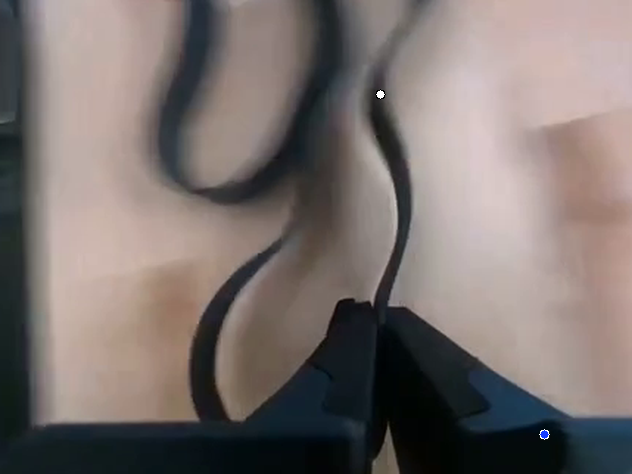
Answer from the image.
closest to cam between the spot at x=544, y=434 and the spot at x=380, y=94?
the spot at x=544, y=434
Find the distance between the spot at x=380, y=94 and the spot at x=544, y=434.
9.2 cm
